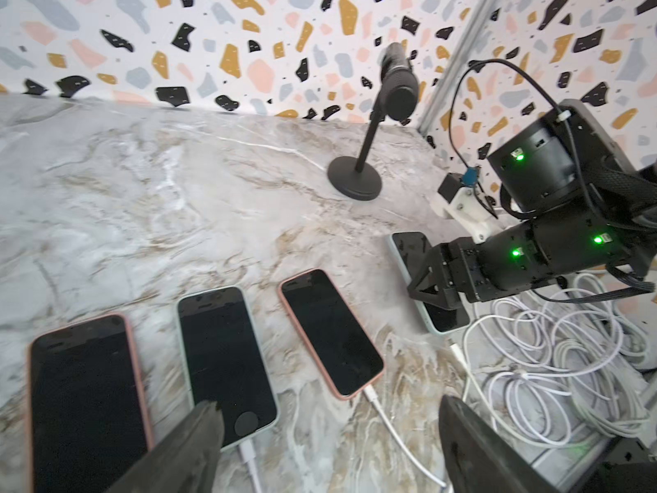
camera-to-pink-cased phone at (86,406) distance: 8.7 inches.
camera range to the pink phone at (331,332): 12.8 inches.
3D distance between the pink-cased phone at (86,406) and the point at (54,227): 8.1 inches.
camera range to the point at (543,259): 9.5 inches.
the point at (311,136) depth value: 23.9 inches.
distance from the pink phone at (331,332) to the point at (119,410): 8.1 inches.
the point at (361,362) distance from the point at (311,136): 18.2 inches.
